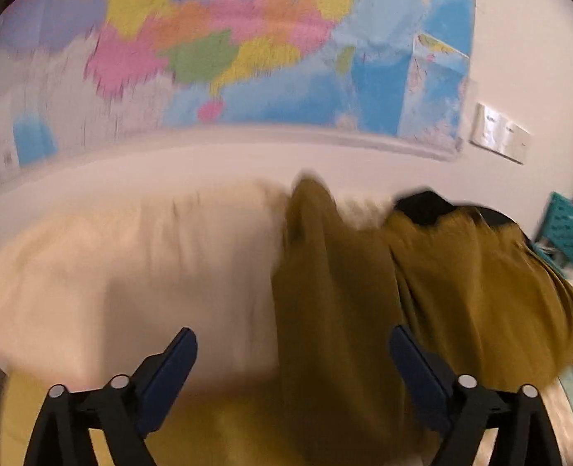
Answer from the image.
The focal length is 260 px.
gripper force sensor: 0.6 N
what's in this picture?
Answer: A gripper's two dark fingers in front of a crumpled olive-brown cloth and a pale cloth-like surface, with a colourful map on the wall behind.
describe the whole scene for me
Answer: Two dark gripper fingers with exposed screws reach in from the bottom, with a rumpled olive-brown fabric item ahead of them and something black behind it. A large pale, soft-looking surface fills the left side. On the white wall behind are a colourful map and some white wall plates that look like sockets or switches.
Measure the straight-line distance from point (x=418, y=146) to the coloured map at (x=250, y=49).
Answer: Looks like 27.5 centimetres.
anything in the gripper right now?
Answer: No, it looks open and empty
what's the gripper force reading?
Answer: The gripper force reads 0.6 N.
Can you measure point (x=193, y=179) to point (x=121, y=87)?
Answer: About 15.9 centimetres apart.
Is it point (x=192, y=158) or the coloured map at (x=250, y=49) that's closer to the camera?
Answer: The coloured map at (x=250, y=49) is nearer the lens.
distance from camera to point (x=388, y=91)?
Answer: Depth: 28.6 centimetres.
